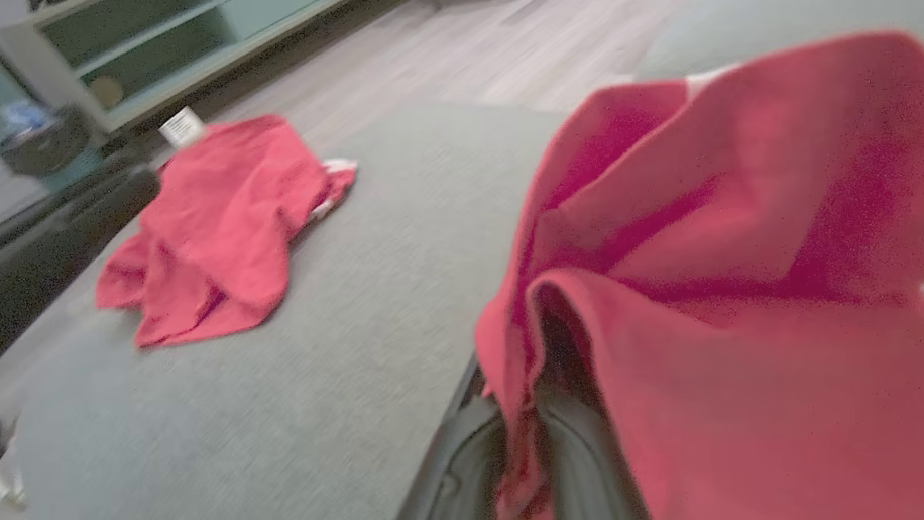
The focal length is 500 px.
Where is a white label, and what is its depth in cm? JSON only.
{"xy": [183, 129], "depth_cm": 42.4}
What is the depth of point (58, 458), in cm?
32.5
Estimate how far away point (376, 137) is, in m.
0.512
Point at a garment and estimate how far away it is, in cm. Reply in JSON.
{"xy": [197, 271], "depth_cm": 36.9}
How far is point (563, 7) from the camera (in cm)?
175.3
